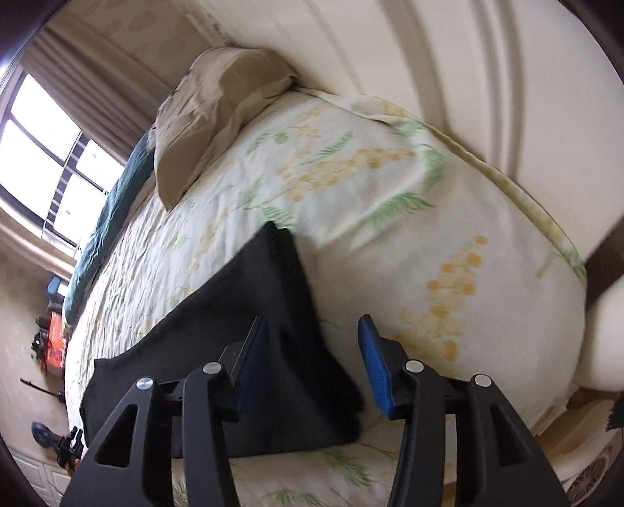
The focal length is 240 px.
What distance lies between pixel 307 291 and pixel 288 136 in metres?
0.22

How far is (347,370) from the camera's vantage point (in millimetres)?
127

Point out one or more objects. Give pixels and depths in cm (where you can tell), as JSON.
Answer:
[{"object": "wall", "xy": [468, 59]}, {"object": "pants", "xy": [234, 304]}, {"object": "tan pillow", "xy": [211, 117], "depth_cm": 37.4}]

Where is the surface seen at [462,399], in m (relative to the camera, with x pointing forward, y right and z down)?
(0.060, 0.050, 0.047)

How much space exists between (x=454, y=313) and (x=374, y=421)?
7.2 cm

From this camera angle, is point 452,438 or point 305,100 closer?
point 452,438

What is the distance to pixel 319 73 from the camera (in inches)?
10.95

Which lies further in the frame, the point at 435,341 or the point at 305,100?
the point at 305,100

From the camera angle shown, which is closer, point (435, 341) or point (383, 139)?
point (435, 341)

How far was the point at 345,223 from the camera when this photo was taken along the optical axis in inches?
6.56

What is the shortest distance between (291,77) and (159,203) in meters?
0.46

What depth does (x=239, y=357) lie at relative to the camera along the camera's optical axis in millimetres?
84

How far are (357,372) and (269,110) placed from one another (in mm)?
428

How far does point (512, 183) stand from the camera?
0.397ft

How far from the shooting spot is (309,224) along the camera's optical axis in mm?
185

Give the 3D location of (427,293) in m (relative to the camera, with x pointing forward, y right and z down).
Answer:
(0.122, 0.062, 0.017)

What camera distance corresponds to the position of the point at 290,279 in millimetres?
156

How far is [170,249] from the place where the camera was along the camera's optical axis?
34.2 centimetres
